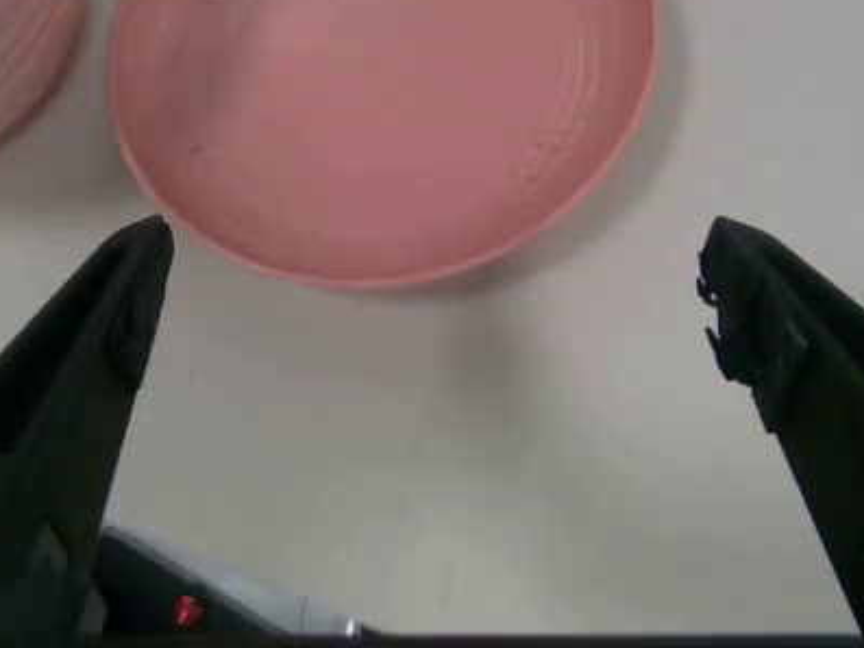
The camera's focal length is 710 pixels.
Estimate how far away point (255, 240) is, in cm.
20.8
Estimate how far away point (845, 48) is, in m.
0.203
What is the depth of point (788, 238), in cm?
18.9
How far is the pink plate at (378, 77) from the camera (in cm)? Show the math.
Actual size ~ 16.0 cm
Edge pixels: (112, 77), (649, 77)
Size in the image = 649 - 112 = 537 px
Distance = focal length * actual size / size in the image = 710 * 16.0 / 537 = 21.2 cm
